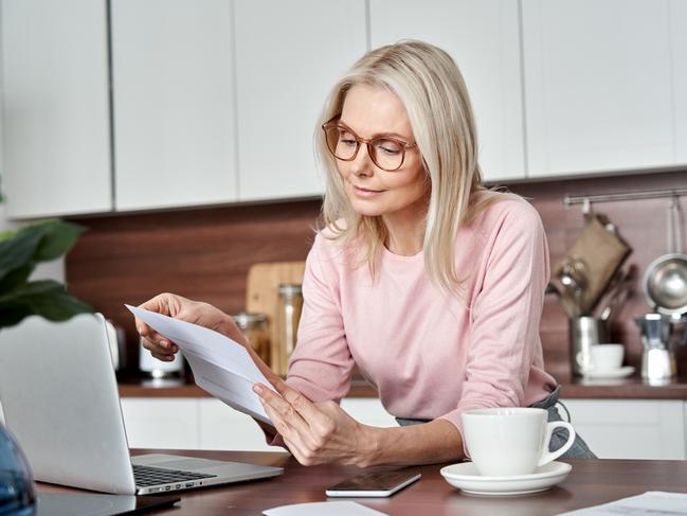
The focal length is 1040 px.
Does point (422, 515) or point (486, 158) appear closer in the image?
point (422, 515)

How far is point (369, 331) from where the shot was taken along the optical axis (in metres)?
1.83

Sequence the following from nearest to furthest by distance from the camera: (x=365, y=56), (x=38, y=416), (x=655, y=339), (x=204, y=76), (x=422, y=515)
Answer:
(x=422, y=515)
(x=38, y=416)
(x=365, y=56)
(x=655, y=339)
(x=204, y=76)

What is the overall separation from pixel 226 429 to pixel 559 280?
1098mm

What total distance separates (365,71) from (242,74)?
164cm

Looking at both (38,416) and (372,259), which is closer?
(38,416)

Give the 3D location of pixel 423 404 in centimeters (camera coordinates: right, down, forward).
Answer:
(14, 26, 182)

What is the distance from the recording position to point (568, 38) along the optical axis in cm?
291

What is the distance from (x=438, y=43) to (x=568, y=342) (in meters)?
1.00

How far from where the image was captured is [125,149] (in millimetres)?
3494

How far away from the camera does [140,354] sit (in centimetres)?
369

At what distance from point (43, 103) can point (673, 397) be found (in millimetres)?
2296

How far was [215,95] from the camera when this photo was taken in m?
3.36

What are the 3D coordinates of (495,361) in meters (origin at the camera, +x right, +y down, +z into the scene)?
(0.23, 0.16, 1.59)

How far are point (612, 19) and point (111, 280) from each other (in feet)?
6.79

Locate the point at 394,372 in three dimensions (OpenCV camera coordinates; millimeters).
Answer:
(89, 200, 1817)

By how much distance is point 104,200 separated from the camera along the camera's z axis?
11.6 ft

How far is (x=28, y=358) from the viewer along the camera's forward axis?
1.32m

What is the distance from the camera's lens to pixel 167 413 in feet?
10.6

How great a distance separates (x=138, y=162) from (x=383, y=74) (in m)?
1.91

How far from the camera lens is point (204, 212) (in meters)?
3.72

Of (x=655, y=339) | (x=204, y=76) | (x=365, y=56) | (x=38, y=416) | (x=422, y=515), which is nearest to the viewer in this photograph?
(x=422, y=515)

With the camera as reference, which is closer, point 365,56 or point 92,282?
point 365,56
